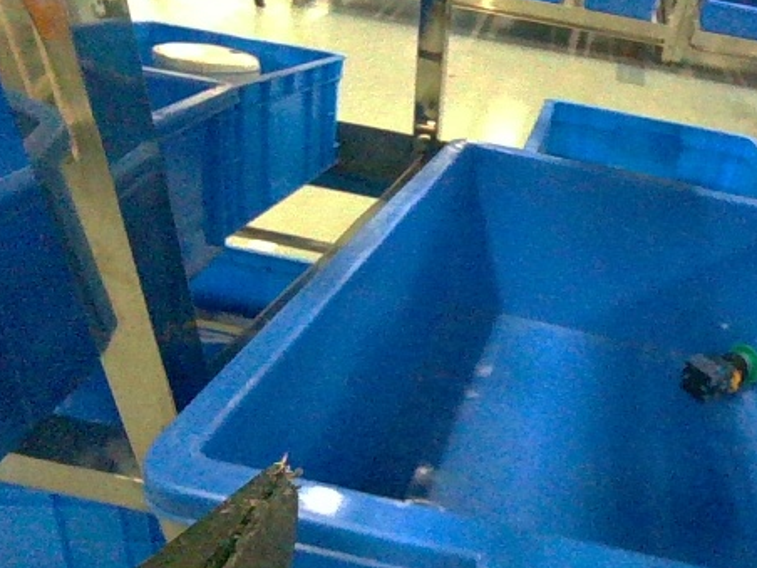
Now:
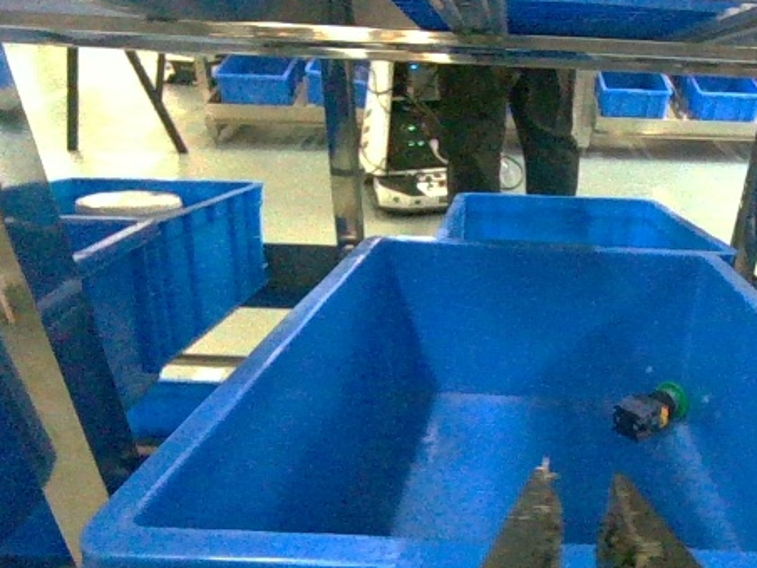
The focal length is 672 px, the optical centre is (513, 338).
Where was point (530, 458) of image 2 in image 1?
[592, 404]
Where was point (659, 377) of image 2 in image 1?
[732, 336]
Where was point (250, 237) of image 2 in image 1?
[325, 113]
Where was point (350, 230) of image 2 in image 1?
[428, 119]
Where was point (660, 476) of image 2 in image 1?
[722, 444]
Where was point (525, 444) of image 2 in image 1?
[588, 388]
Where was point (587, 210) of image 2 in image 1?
[681, 138]
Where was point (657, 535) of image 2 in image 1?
on the gripper
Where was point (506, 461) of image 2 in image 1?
[564, 400]
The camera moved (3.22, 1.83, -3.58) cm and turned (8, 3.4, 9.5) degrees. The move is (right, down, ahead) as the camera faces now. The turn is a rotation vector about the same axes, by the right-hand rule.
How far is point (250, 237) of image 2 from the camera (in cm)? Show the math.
Match in image 1: (325, 113)
Lens distortion: small
Without the rotation = (325, 113) rotated by (-8, -3.4, -9.5) degrees = (262, 246)
Parallax in x = 262 - 250 = 12 px
Pixels from centre = 262 - 513 = -251 px
Depth = (focal length * move right - pixels from centre * move ahead) / parallax = (672 * 3.22 - (-251) * (-3.58)) / 12 = (2163.84 - 898.58) / 12 = 1265.26 / 12 = 105.4 cm
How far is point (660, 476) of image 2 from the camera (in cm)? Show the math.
Match in image 1: (722, 444)
Lens distortion: small
Without the rotation = (722, 444) rotated by (-8, -3.4, -9.5) degrees = (707, 506)
Parallax in x = 707 - 660 = 47 px
Pixels from centre = 707 - 513 = 194 px
Depth = (focal length * move right - pixels from centre * move ahead) / parallax = (672 * 3.22 - 194 * (-3.58)) / 47 = (2163.84 - (-694.52)) / 47 = 2858.36 / 47 = 60.8 cm
